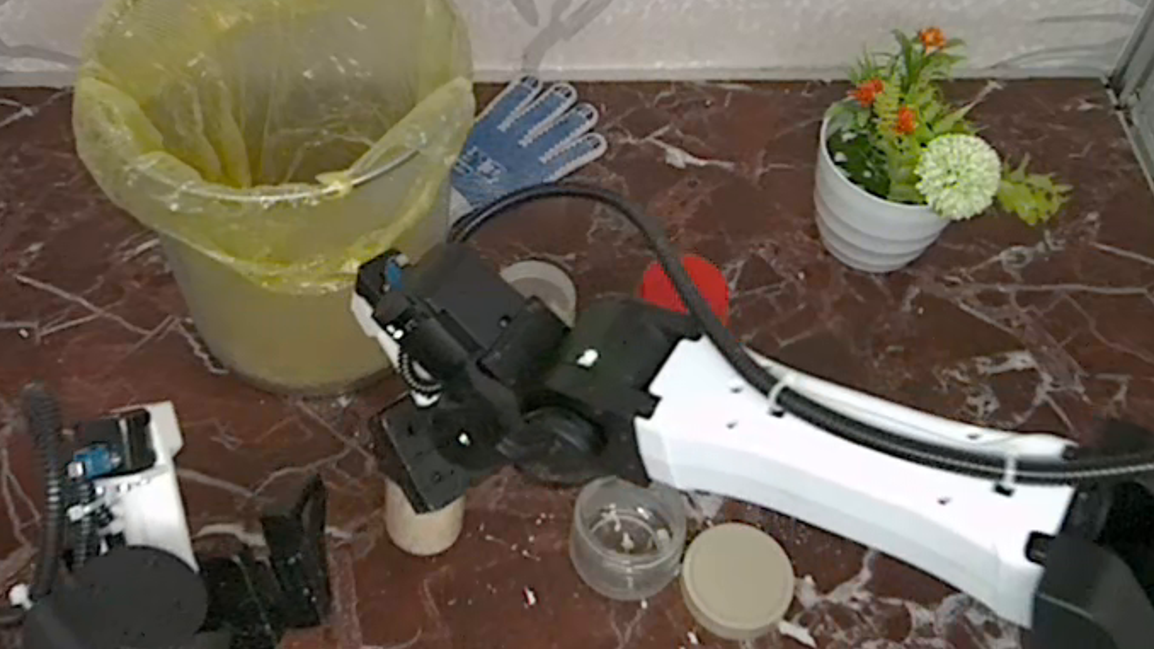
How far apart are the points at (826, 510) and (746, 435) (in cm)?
4.5
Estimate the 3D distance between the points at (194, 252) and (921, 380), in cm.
59.6
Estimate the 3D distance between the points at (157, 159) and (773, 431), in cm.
43.9
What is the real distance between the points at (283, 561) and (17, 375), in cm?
46.4
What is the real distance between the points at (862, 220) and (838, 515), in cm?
52.3
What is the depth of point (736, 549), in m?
0.92
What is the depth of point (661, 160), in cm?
117.5
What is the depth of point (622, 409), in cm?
57.1
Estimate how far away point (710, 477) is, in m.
0.57
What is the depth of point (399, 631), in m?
0.89
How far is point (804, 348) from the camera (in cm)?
104.3
